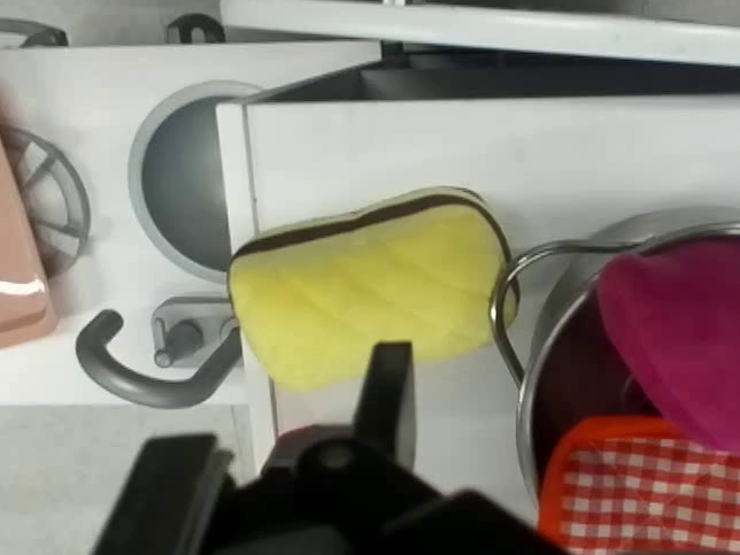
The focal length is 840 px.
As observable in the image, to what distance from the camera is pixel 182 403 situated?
1.942 ft

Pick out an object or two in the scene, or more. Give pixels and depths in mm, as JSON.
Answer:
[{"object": "plushy", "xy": [716, 345], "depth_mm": 203}, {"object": "checked cloth", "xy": [716, 493], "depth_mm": 234}]

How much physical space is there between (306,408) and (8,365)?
542 millimetres

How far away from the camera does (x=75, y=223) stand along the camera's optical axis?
726 mm

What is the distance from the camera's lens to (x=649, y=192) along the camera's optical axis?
10.81 inches

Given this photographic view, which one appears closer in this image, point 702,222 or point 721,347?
point 721,347

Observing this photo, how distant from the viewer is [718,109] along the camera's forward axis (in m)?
0.26

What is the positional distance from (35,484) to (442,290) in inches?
50.57

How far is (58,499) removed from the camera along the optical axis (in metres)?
1.38

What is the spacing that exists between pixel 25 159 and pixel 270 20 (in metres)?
0.52

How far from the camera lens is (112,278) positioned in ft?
2.43

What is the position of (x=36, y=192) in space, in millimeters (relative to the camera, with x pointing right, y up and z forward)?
(-263, 68, 722)

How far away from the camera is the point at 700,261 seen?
21.4 cm

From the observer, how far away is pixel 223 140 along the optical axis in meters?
0.29

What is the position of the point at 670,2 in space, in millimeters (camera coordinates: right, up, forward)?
(367, 338, 994)

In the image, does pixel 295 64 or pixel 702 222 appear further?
pixel 295 64

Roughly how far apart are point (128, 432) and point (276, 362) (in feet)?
3.70

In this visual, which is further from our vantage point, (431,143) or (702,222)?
(431,143)
